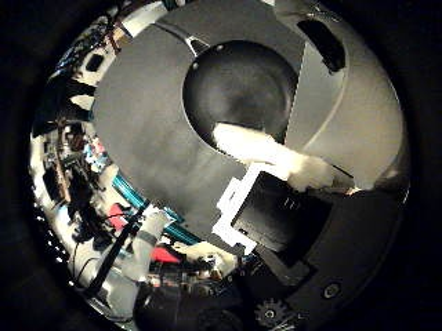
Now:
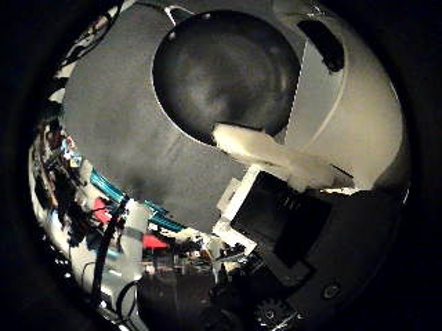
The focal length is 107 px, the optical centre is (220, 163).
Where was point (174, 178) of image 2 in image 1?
[193, 186]
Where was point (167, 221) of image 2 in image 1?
[182, 232]
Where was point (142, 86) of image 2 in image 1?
[170, 106]
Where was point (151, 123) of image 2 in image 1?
[177, 137]
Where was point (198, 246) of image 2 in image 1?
[209, 266]
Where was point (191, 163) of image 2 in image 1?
[209, 173]
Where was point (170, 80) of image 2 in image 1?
[193, 103]
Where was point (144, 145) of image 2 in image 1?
[169, 155]
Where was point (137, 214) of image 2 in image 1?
[153, 221]
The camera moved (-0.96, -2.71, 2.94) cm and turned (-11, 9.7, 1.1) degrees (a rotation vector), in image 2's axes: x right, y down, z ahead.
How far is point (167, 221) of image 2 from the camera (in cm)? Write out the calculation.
Same point in image 1: (182, 232)
Lens distortion: too large to triangulate
Estimated depth ≈ 58.9 cm
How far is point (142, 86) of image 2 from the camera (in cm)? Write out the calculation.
Same point in image 1: (170, 106)
Lens distortion: too large to triangulate
Estimated depth ≈ 15.6 cm
